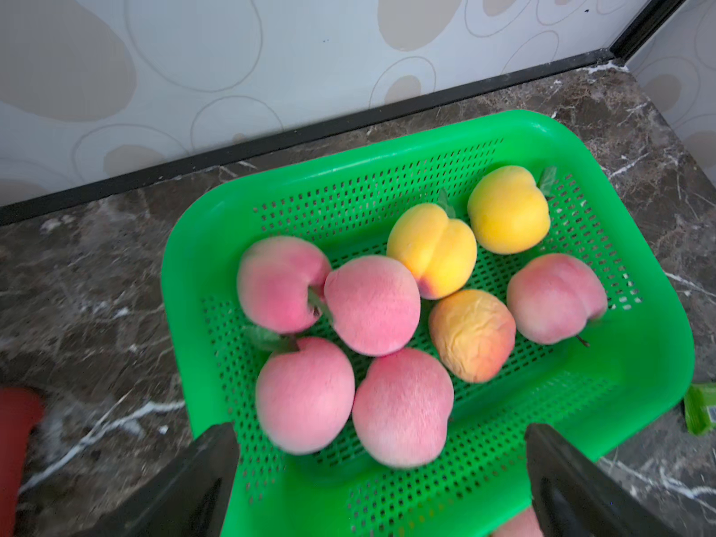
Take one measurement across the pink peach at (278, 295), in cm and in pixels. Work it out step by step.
Real size ≈ 7.0 cm
Edge pixels: (271, 329), (291, 237)
Apparent size = √((291 − 271)² + (329 − 237)²) = 94 px
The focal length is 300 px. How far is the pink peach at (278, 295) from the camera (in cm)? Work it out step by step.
Depth = focal length × real size / apparent size = 300 × 7.0 / 94 = 22.3 cm
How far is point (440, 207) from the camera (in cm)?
26.9
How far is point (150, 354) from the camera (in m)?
0.268
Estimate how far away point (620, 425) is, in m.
0.215
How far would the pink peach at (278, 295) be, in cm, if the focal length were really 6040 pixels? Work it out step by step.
Depth = focal length × real size / apparent size = 6040 × 7.0 / 94 = 449.8 cm
